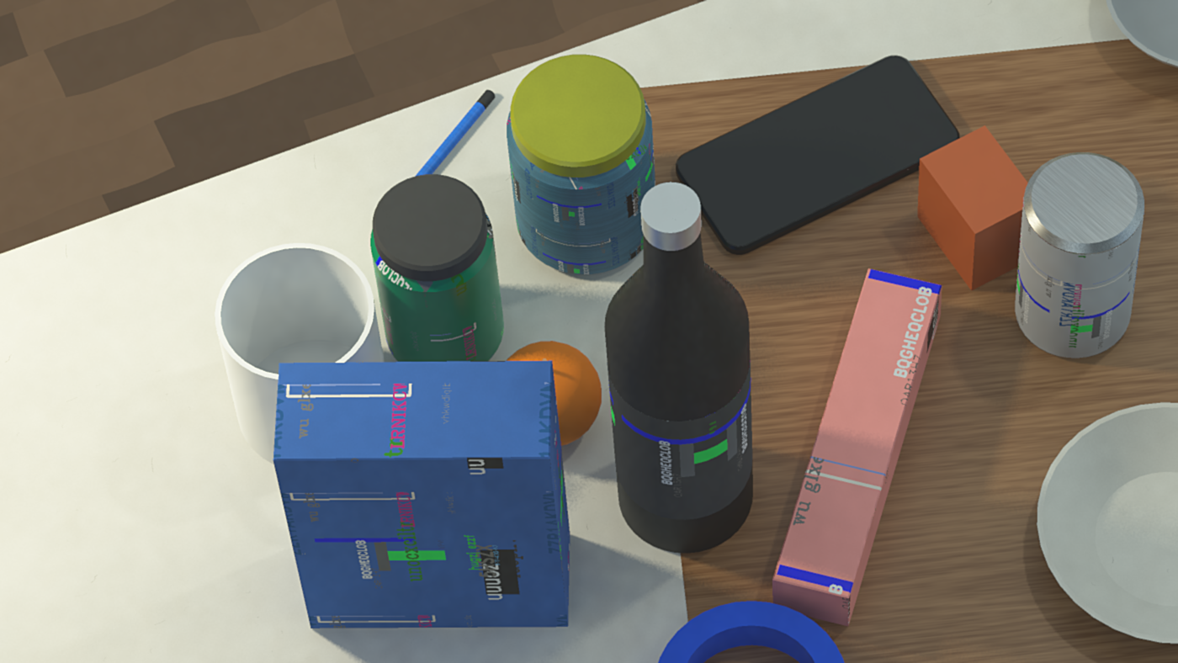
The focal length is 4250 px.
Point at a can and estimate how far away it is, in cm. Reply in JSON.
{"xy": [1079, 254], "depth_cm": 232.1}
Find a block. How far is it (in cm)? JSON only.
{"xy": [973, 205], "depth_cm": 240.5}
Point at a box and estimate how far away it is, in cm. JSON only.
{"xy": [424, 493], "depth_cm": 221.9}
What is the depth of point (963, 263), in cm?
243.8
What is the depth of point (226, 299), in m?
2.354
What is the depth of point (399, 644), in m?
2.350
